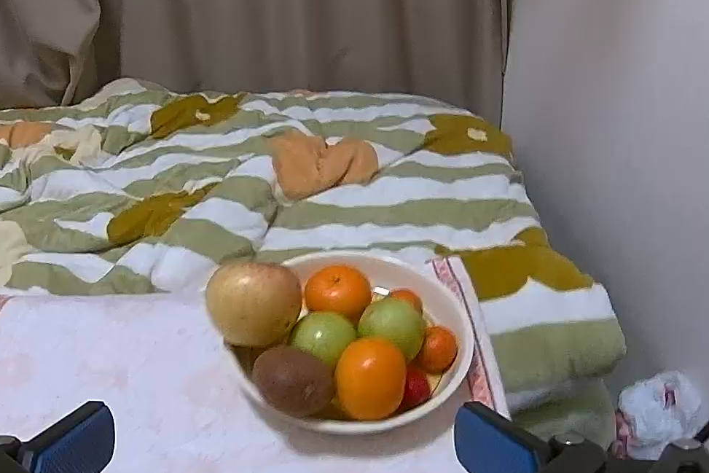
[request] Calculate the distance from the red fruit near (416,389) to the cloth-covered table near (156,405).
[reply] Approx. 204 millimetres.
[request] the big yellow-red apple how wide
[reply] Approx. 70 millimetres.
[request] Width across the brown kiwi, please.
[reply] Approx. 58 millimetres.
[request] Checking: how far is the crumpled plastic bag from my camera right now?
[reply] Approx. 667 millimetres.
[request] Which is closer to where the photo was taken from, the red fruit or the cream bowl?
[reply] The red fruit.
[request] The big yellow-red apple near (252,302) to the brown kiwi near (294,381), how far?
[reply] Approx. 66 millimetres.
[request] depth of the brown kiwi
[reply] Approx. 355 millimetres.
